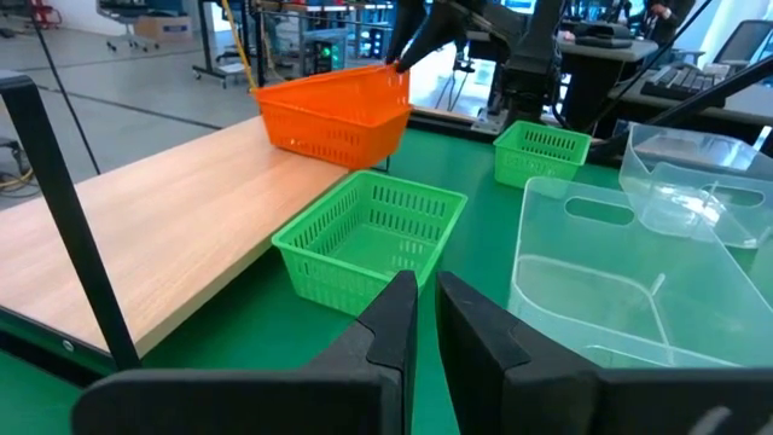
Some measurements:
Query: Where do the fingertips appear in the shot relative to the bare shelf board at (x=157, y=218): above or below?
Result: Below.
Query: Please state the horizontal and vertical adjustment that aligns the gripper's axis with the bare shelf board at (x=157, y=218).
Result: 186 mm left; 42 mm down.
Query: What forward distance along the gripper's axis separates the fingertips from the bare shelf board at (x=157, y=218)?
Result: About 179 mm.
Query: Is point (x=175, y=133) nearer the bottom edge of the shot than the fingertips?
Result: No.
